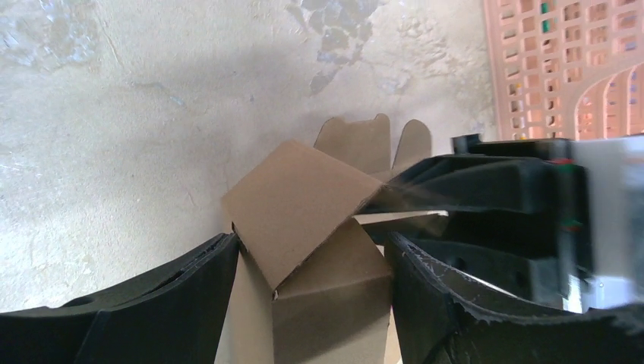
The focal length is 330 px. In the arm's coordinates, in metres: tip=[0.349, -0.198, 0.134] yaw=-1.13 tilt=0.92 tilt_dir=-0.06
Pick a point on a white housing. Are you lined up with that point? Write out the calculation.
White housing: pixel (604, 212)
Going straight down, the gripper lands at: (309, 240)
Error right in the image ≈ 0.088 m
Error up in the image ≈ 0.016 m
Image right, in the arm's axes = (cos(yaw), sin(yaw)) = (cos(-1.13), sin(-1.13)) = (0.427, -0.904)
Image up, in the arm's axes = (-sin(yaw), cos(yaw)) = (0.904, 0.427)
Move = error right × image right + error up × image up = 0.088 × (0.427, -0.904) + 0.016 × (0.904, 0.427) = (0.052, -0.073) m
Target = tip + move = (0.349, -0.198) + (0.052, -0.073) = (0.401, -0.271) m
Length of the move = √(0.052² + (-0.073)²) = 0.090 m
Lined up (within 0.02 m)? 0.090 ≥ 0.02, so no
